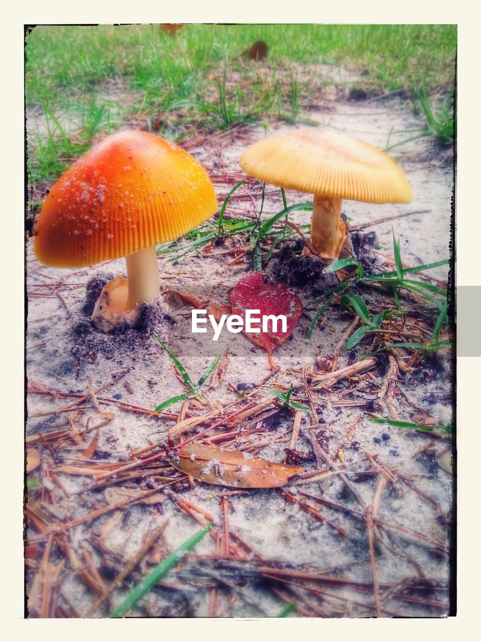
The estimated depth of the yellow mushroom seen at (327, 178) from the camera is 27.1 cm.
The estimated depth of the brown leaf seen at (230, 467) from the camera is 24.8 cm.
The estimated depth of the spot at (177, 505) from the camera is 23.6 cm.
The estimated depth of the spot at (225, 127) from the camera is 37.8 cm.
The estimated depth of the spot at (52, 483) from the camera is 24.3 cm.
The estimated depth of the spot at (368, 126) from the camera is 38.0 cm.
